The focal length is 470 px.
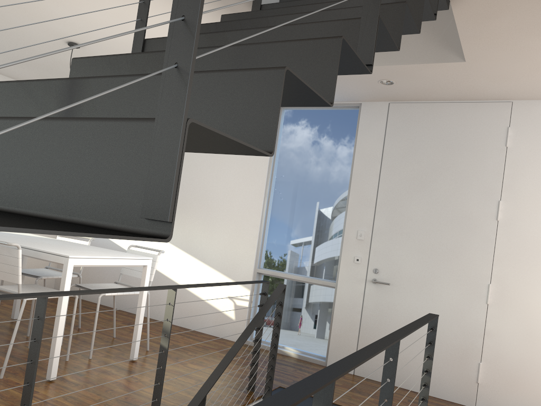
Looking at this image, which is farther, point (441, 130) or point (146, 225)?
point (441, 130)

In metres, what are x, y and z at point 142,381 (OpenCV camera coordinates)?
(-0.79, 1.03, 2.90)

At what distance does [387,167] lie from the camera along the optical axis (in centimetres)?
373

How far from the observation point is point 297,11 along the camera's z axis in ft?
6.51

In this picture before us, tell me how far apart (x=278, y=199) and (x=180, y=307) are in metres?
1.44

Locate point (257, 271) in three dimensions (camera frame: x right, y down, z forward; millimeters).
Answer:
(-116, 510, 4214)

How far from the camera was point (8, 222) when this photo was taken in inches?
19.8

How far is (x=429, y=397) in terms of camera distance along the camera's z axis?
11.1 feet

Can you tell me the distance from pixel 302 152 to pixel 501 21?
6.89ft

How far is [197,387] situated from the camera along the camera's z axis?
293cm

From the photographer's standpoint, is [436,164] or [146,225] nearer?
[146,225]

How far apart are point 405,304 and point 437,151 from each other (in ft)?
3.88

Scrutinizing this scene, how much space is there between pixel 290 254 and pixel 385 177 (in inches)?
41.8

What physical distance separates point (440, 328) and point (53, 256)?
8.81 feet

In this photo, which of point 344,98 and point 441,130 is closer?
point 441,130

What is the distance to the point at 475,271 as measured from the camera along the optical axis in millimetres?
3358

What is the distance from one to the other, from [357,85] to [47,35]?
89.9 inches

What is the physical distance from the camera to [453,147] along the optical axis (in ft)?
11.5

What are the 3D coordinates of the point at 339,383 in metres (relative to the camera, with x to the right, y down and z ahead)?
(0.51, 1.23, 3.44)

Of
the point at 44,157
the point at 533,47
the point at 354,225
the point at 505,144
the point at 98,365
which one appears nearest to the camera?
the point at 44,157

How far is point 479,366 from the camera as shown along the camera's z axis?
328 cm

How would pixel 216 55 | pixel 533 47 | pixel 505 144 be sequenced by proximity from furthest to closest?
1. pixel 505 144
2. pixel 533 47
3. pixel 216 55

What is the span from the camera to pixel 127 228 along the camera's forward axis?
659mm
